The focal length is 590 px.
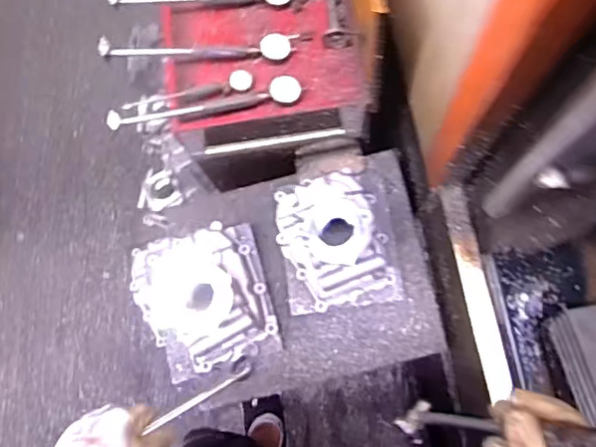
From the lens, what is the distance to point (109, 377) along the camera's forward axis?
166.4 centimetres

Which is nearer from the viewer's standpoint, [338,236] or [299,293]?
[338,236]

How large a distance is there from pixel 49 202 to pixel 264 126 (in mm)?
979

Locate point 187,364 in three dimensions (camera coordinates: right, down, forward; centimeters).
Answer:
(-19.7, 25.2, 111.2)

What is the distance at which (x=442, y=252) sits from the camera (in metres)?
1.152

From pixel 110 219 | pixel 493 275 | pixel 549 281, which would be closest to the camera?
pixel 493 275

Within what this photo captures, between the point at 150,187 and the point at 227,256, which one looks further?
the point at 150,187

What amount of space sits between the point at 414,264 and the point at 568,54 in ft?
2.317

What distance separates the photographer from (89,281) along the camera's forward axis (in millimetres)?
1728

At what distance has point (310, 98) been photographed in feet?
3.556

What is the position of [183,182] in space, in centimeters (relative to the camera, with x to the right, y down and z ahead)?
(-29.8, -10.9, 155.9)

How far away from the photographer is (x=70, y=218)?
176.2cm

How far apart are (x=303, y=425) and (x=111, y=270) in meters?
0.692

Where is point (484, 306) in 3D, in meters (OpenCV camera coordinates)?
(0.314, 0.137, 1.001)

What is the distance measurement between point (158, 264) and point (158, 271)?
0.54 inches

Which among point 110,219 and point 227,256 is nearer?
point 227,256

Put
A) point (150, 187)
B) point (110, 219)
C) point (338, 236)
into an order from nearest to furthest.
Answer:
point (338, 236) → point (150, 187) → point (110, 219)

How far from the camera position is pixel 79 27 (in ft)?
6.078

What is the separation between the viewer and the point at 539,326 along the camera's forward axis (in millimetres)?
1197

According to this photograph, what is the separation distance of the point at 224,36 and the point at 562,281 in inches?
33.47

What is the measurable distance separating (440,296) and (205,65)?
0.635 metres

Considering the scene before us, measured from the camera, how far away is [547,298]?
1.229 m

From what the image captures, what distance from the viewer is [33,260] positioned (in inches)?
68.18
